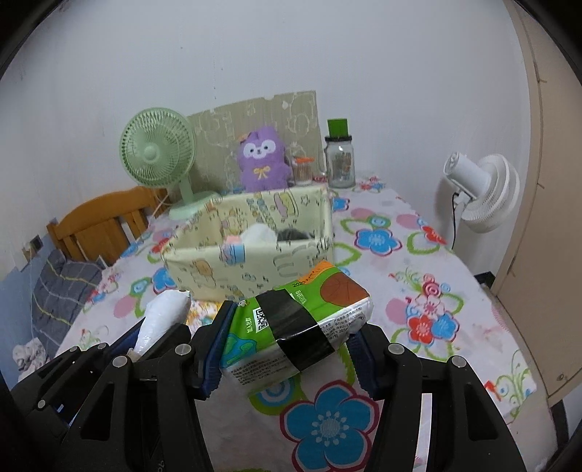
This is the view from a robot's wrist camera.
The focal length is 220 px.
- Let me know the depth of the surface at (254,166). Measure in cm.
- About 55.0cm.
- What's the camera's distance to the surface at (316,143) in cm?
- 62.7cm, roughly.
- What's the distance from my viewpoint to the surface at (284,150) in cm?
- Roughly 58.2cm.
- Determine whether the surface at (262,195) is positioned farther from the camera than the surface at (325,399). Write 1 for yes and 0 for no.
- 1
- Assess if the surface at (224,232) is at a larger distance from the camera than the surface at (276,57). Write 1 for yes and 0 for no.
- 0
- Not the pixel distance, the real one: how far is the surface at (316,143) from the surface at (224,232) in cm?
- Just about 43.4cm.
